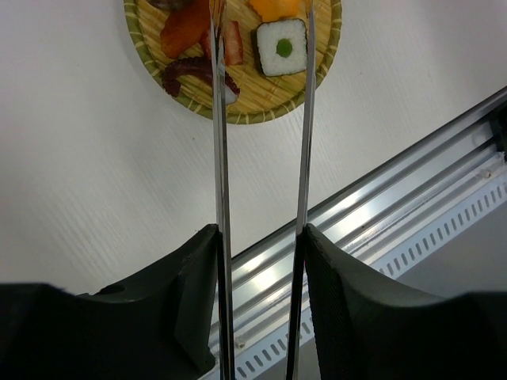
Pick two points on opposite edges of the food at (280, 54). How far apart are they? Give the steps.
Actual size ≈ 4.0 cm
Edges: (277, 22), (283, 74)
Apparent size = √((283 − 277)² + (74 − 22)²) = 52 px
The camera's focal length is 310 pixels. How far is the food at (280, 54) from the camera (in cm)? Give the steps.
Depth = focal length × actual size ÷ apparent size = 310 × 4.0 ÷ 52 = 23.8 cm
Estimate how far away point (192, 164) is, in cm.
28.4
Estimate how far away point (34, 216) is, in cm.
25.9
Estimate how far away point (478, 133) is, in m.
0.362
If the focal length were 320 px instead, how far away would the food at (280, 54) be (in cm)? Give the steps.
Depth = focal length × actual size ÷ apparent size = 320 × 4.0 ÷ 52 = 24.6 cm
